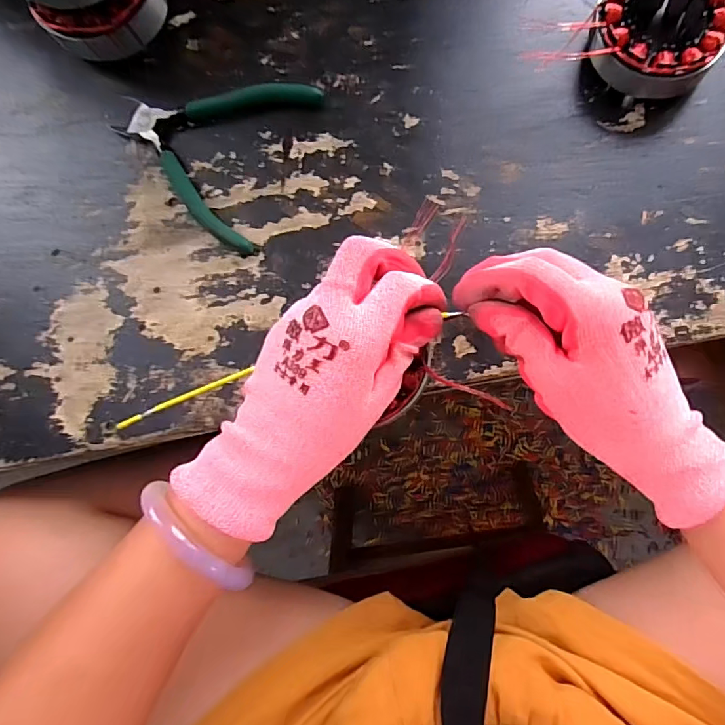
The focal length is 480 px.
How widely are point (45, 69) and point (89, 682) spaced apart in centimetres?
41.8

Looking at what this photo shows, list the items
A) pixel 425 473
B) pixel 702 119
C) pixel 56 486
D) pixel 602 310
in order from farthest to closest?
pixel 425 473
pixel 56 486
pixel 702 119
pixel 602 310

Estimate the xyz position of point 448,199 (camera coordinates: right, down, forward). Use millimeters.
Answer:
(64, -117, 331)

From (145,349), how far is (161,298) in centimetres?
3.7

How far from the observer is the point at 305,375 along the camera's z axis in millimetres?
225

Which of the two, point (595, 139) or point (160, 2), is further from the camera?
point (160, 2)

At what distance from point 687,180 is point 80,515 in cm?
55.0

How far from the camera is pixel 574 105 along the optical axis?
323mm

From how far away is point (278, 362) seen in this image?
23.6 centimetres

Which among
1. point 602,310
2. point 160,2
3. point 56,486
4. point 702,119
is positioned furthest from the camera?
point 56,486

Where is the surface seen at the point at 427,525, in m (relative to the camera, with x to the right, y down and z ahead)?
(0.122, 0.286, 0.844)

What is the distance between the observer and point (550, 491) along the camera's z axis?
2.665 feet

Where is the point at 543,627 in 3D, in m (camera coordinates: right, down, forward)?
(0.152, 0.217, 0.383)

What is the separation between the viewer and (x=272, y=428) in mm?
230

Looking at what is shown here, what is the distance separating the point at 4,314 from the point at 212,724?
326mm

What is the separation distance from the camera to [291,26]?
0.368m

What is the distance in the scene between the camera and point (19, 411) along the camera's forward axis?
362mm

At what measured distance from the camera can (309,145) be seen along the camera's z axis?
0.354m

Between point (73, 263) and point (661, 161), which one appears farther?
point (73, 263)

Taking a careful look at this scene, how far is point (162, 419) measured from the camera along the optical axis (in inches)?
13.36

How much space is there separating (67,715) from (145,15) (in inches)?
16.79

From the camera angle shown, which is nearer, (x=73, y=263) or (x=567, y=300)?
(x=567, y=300)

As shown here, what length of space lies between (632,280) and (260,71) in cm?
31.4
